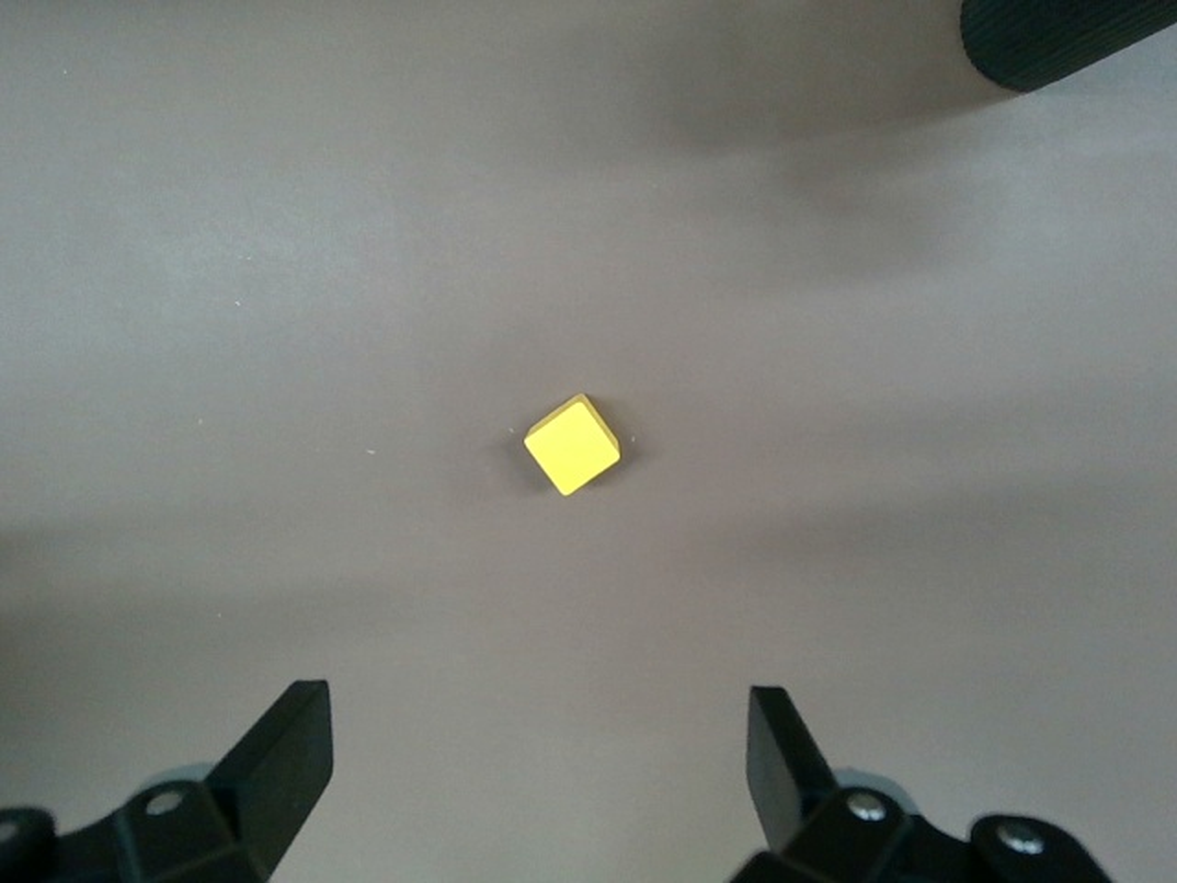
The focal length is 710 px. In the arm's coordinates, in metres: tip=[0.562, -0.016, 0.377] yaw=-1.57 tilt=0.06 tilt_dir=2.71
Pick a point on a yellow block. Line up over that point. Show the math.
Yellow block: pixel (571, 442)
Where the gripper would land: (583, 452)
Error right in the image ≈ -0.009 m
Error up in the image ≈ 0.007 m
Image right, in the arm's axes = (cos(yaw), sin(yaw)) = (cos(-1.57), sin(-1.57)) = (0.001, -1.000)
Image up, in the arm's axes = (-sin(yaw), cos(yaw)) = (1.000, 0.001)
Move = error right × image right + error up × image up = -0.009 × (0.001, -1.000) + 0.007 × (1.000, 0.001) = (0.007, 0.009) m
New position = tip + move = (0.562, -0.016) + (0.007, 0.009) = (0.569, -0.007) m
Distance to move = √(0.007² + 0.009²) = 0.011 m
Lined up before moving (within 0.02 m)? 0.011 < 0.02, so yes
